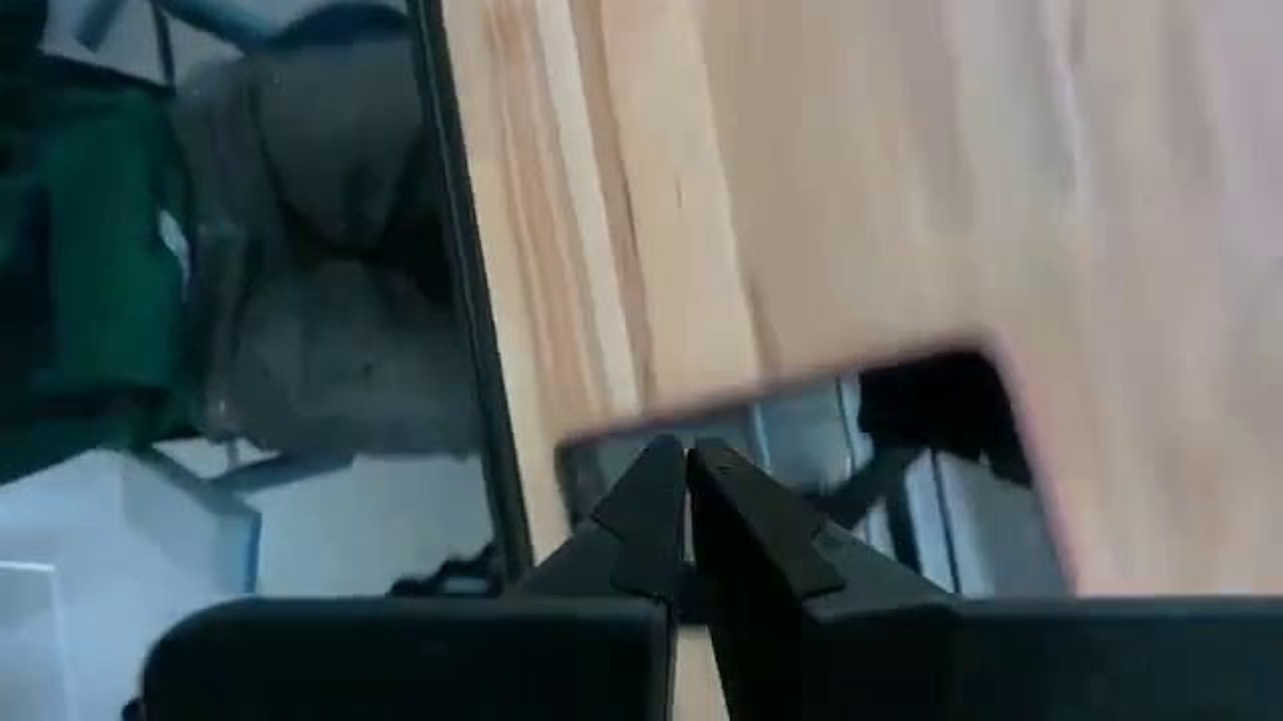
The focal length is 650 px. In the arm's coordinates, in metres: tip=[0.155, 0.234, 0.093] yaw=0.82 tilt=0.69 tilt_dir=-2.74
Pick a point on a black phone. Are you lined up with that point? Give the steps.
Black phone: at (905, 471)
Going straight down, the gripper lands at: (887, 394)
Error right in the picture: about 0.006 m
Error up in the picture: about -0.023 m
Picture right, in the arm's axes = (cos(yaw), sin(yaw)) = (cos(0.82), sin(0.82)) = (0.682, 0.731)
Picture up, in the arm's axes = (-sin(yaw), cos(yaw)) = (-0.731, 0.682)
Move = error right * picture right + error up * picture up = 0.006 * (0.682, 0.731) + (-0.023) * (-0.731, 0.682) = (0.021, -0.011) m
Goal = tip + move = (0.155, 0.234) + (0.021, -0.011) = (0.176, 0.223) m
Length of the move = sqrt(0.021^2 + (-0.011)^2) = 0.024 m
Lined up (within 0.02 m)? 0.024 >= 0.02, so no
